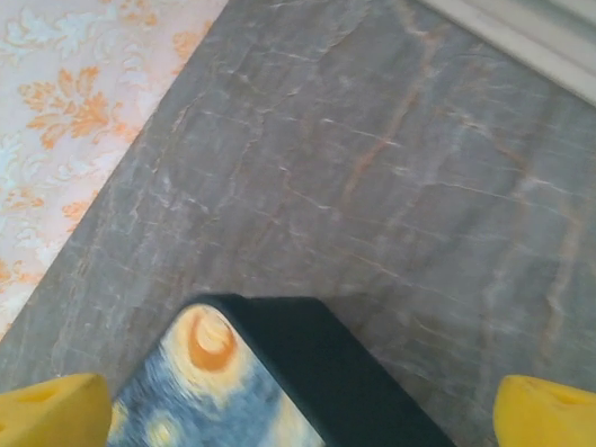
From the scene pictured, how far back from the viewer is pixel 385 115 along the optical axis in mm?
205

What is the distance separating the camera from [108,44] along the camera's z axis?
257mm

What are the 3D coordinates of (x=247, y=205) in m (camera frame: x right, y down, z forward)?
(-0.027, -0.010, 0.238)

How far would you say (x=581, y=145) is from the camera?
0.540 feet

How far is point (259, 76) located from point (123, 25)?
0.086 meters

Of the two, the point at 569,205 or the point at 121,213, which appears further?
the point at 121,213

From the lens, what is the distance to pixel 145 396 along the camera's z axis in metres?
0.153

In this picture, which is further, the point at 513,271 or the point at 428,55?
the point at 428,55

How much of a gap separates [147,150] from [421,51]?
0.177 metres

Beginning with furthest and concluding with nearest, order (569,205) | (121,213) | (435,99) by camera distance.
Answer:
(121,213), (435,99), (569,205)

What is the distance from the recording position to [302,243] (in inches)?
8.59

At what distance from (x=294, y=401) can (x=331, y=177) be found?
0.117m

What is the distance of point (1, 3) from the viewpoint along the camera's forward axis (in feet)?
0.699

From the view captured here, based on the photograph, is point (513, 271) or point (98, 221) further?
point (98, 221)

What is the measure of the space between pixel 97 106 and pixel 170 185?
7.1 centimetres

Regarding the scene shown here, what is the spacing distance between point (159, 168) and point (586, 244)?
9.00 inches

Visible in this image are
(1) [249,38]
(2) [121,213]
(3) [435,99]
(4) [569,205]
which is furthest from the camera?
(2) [121,213]

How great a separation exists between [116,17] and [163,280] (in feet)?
0.502

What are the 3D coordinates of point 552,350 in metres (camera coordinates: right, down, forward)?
(0.094, 0.047, 0.160)

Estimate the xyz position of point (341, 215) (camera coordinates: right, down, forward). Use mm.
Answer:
(21, -4, 210)

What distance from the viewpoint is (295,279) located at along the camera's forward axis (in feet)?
0.713

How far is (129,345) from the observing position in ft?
0.881

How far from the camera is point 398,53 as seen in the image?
0.678 ft
